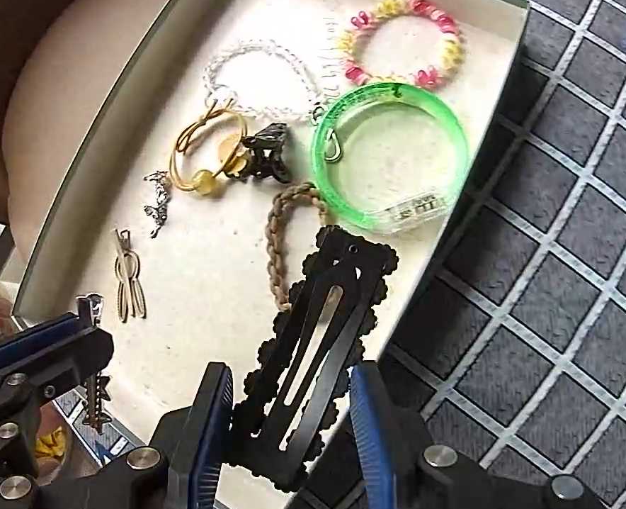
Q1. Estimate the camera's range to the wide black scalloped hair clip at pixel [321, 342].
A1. 129 millimetres

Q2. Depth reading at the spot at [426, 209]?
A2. 192 millimetres

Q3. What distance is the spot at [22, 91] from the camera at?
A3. 532 millimetres

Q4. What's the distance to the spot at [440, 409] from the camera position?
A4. 190 millimetres

